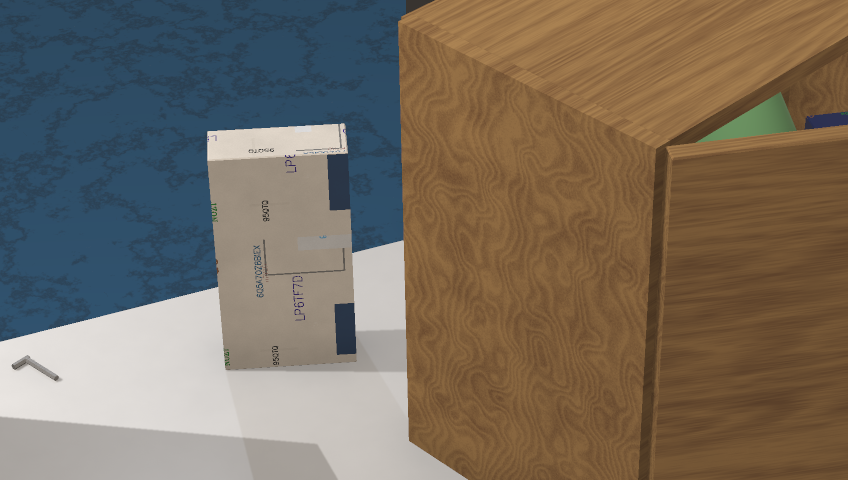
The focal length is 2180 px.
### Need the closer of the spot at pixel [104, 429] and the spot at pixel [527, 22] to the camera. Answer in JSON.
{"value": "spot at pixel [527, 22]"}

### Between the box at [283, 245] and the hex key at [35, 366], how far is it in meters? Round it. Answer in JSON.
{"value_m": 0.2}

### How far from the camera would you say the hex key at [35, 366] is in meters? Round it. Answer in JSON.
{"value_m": 1.6}

